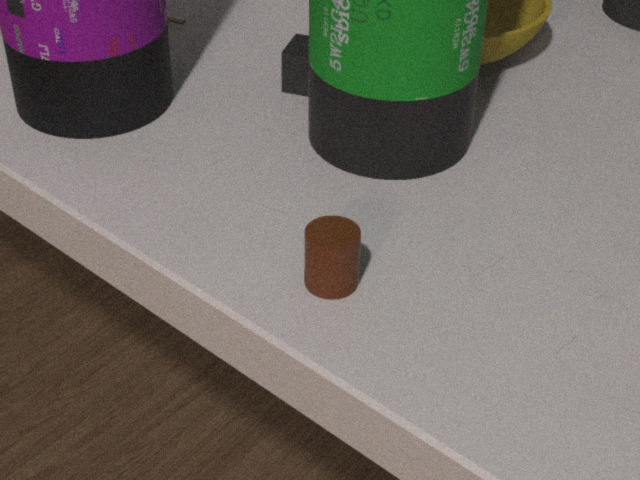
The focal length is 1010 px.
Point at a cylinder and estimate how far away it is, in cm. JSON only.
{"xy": [332, 257], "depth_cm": 36.7}
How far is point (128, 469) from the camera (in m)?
1.264
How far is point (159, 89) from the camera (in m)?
0.474
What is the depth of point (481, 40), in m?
0.427
